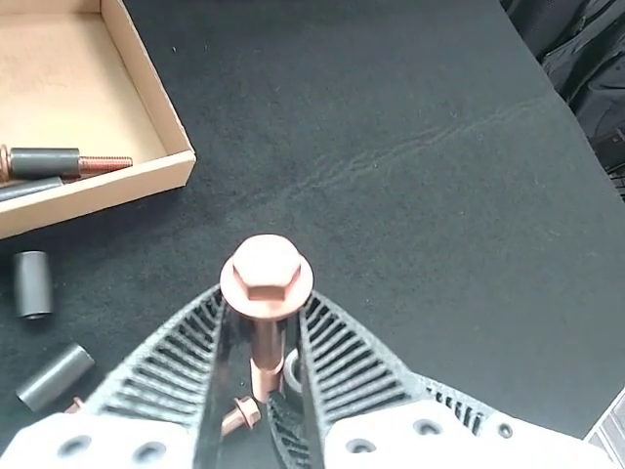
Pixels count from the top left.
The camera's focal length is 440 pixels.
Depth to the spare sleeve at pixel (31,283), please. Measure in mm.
233 millimetres
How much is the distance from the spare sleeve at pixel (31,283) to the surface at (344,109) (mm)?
287 millimetres
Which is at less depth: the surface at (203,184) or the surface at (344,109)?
the surface at (203,184)
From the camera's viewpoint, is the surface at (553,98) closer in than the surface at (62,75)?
no
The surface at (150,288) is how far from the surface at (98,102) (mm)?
128 millimetres
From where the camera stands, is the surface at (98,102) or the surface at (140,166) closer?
the surface at (140,166)
